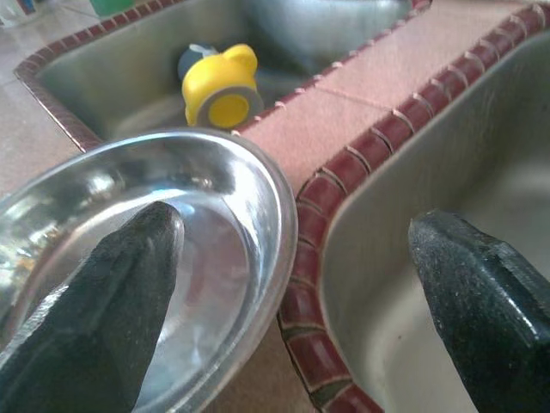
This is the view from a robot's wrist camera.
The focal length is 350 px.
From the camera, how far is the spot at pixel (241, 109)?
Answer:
47.6 cm
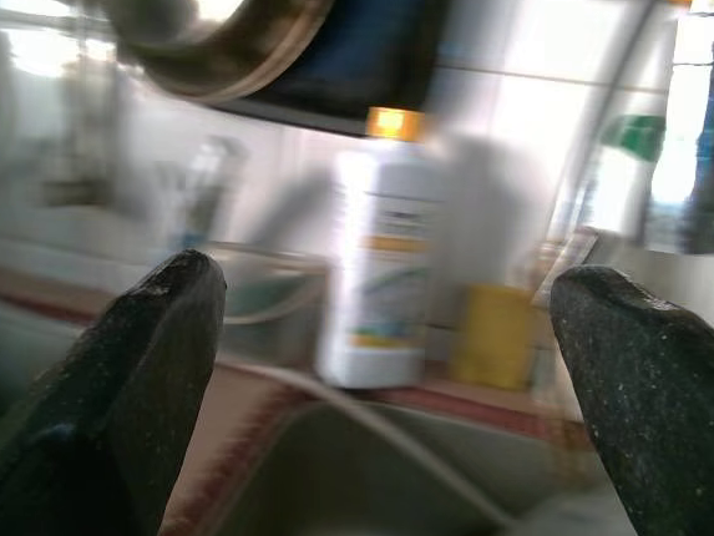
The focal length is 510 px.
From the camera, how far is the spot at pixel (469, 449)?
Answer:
41.8 cm
